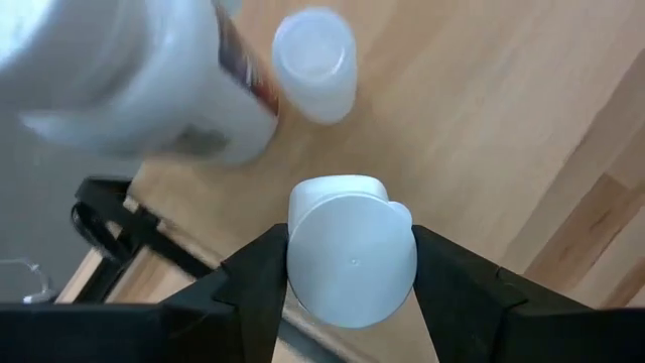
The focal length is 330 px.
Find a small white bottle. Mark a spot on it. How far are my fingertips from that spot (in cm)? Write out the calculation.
Where the fingertips would meet: pixel (354, 241), depth ≈ 11.0 cm
Small white bottle: pixel (314, 43), depth ≈ 11.7 cm
Ahead = object depth - fingertip depth = 11.7 - 11.0 = 0.7 cm
Right of the fingertips ≈ -1.4 cm
Down from the fingertips ≈ -6.9 cm
Total distance = √(ahead² + right² + down²) = √(0.7² + (-1.4)² + (-6.9)²) = 7.1 cm
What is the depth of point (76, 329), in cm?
3.4
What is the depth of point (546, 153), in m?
0.175
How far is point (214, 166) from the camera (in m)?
0.184
